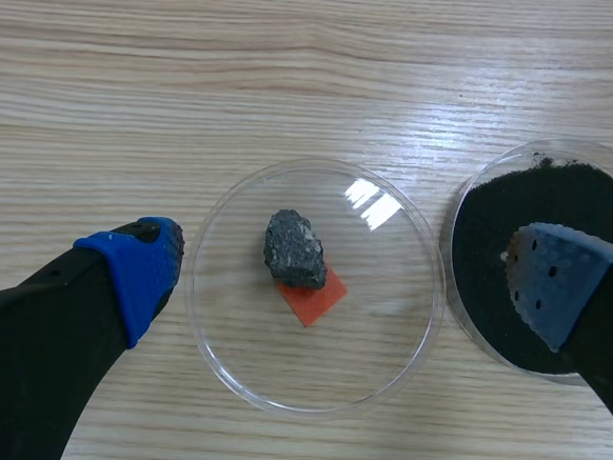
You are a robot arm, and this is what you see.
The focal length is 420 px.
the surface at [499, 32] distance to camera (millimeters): 180
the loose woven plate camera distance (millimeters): not in view
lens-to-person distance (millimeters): no person visible
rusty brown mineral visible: false
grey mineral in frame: true
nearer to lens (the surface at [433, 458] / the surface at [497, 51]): surface at [433, 458]
